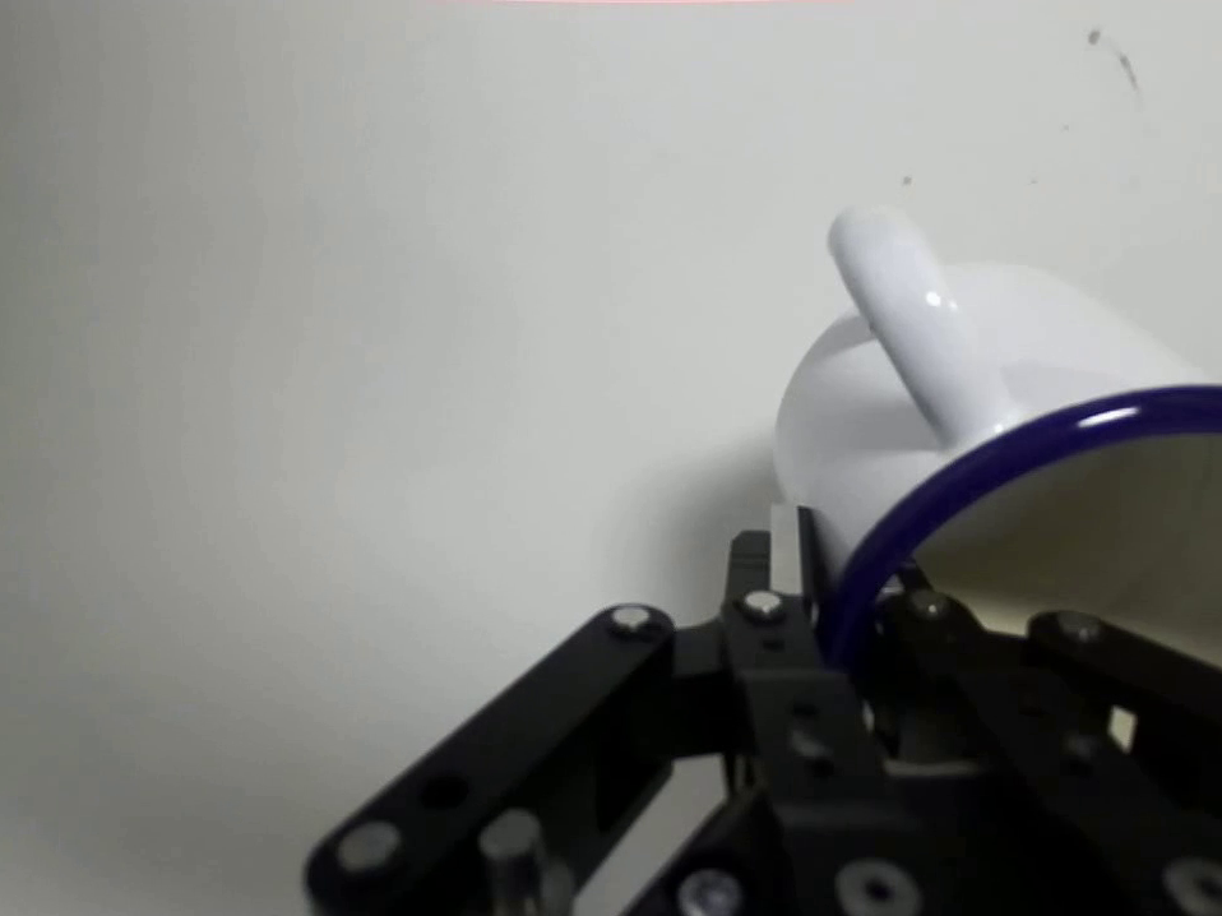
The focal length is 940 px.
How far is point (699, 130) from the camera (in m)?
0.245
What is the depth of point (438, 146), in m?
0.247
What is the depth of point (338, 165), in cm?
24.9
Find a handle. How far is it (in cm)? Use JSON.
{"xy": [919, 319], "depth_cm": 14.4}
